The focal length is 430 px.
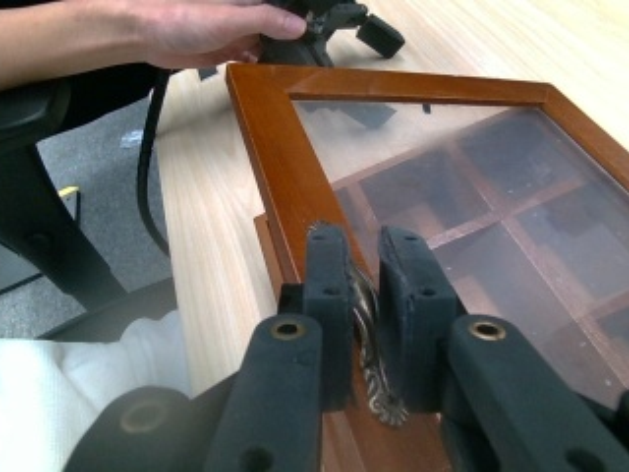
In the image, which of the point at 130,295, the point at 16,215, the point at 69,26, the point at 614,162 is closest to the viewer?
the point at 614,162

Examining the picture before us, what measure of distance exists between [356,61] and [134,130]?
147.9cm

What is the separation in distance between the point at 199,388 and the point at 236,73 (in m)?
0.193

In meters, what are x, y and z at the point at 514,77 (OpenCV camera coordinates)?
(0.167, -0.132, 0.352)

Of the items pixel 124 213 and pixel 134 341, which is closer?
pixel 134 341

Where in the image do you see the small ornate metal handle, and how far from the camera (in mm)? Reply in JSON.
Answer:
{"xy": [372, 341], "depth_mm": 105}

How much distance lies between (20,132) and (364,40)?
29.7 centimetres

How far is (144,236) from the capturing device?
1.348 metres

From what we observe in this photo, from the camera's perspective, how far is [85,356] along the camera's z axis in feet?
1.287

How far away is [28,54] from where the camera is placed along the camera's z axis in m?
0.334

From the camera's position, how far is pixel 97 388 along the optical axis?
359 mm

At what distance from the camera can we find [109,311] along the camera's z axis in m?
0.504

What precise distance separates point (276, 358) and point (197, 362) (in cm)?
24.1

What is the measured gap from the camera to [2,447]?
30.8 cm

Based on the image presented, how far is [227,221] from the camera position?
13.65 inches

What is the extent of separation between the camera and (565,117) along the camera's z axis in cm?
27.8

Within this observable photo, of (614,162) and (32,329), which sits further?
(32,329)

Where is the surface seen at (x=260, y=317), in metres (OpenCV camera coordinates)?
(-0.036, 0.055, 0.291)
